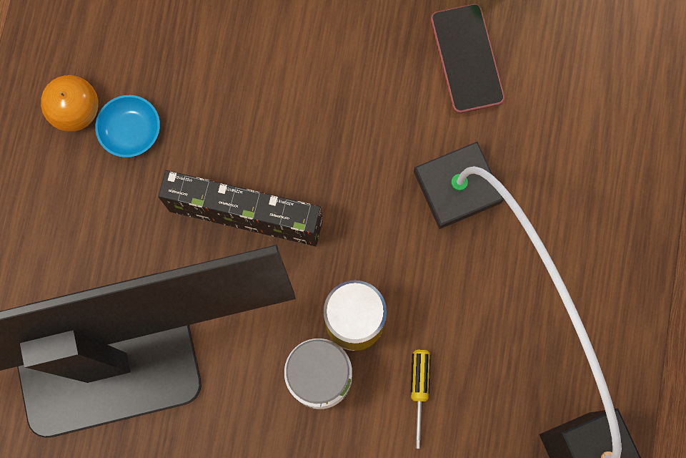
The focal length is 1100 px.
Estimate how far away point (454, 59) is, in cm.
144.9
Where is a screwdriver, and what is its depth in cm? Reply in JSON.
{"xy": [420, 384], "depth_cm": 135.2}
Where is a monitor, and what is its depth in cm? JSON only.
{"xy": [136, 363], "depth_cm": 137.2}
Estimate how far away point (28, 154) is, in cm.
143.6
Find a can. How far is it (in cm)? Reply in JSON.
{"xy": [354, 315], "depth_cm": 128.1}
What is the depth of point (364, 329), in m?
1.28
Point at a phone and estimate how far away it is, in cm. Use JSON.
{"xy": [467, 58], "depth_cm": 144.9}
